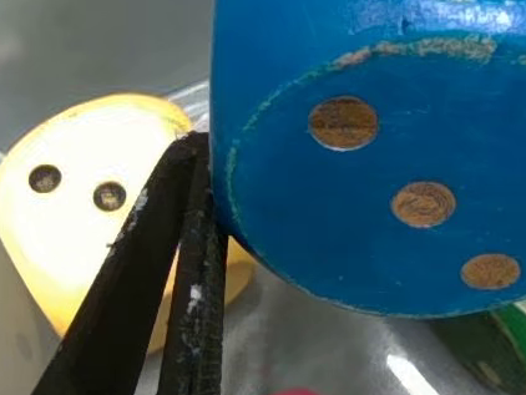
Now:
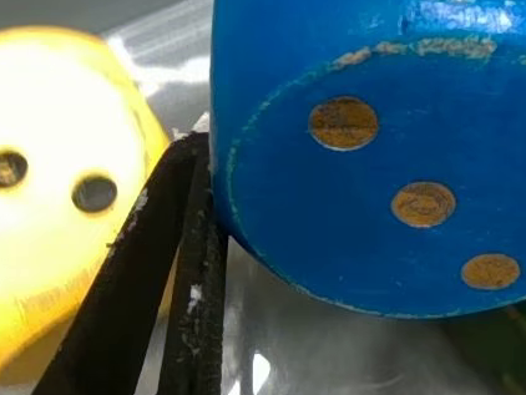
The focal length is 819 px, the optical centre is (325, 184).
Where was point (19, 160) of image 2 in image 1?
[119, 189]
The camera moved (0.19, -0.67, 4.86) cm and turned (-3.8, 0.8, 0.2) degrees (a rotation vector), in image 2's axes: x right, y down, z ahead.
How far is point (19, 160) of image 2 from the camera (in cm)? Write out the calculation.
In image 1: (119, 189)
Lens distortion: small
Without the rotation = (119, 189) rotated by (3.8, -0.8, -0.2) degrees = (106, 135)
Shift in x = 106 − 19 = 87 px
Pixels from centre = 106 − 325 = -219 px
Depth = (focal length × move right − pixels from centre × move ahead) / shift = (819 × 0.19 − (-219) × 4.86) / 87 = (155.61 − (-1064.34)) / 87 = 1219.95 / 87 = 14.0 cm
